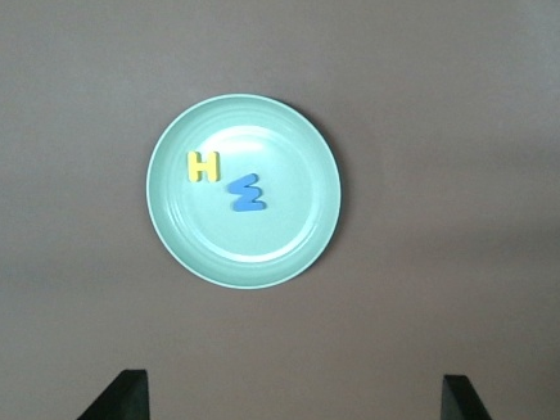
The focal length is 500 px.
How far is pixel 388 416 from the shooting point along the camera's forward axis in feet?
1.820

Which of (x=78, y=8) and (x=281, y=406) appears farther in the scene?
(x=281, y=406)

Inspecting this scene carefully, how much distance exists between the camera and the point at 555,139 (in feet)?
1.556

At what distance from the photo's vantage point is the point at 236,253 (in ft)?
1.779

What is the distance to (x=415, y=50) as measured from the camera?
1.584 feet

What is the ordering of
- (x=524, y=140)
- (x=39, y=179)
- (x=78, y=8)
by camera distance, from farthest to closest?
(x=39, y=179)
(x=78, y=8)
(x=524, y=140)

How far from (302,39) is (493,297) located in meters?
0.335

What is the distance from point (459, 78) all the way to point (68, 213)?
44.1cm

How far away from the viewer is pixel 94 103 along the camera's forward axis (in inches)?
21.48

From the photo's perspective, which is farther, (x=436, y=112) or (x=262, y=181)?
(x=262, y=181)

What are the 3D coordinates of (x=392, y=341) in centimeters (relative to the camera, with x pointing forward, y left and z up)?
(53.8, -12.4, -14.4)

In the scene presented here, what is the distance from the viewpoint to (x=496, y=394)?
53.0 centimetres

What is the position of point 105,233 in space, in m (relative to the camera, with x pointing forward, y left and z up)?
(0.569, 0.191, -0.026)

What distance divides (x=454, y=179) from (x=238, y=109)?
23.1cm

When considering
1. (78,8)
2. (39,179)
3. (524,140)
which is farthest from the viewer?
(39,179)

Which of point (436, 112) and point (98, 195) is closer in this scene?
point (436, 112)

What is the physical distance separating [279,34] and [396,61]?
0.395 feet

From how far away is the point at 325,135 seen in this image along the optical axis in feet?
1.678

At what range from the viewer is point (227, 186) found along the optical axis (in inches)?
20.94

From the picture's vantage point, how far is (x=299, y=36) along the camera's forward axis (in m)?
0.499

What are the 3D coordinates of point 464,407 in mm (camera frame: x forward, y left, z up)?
(124, -47, -51)

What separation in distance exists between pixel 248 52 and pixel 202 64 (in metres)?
0.050

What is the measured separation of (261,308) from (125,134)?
238mm
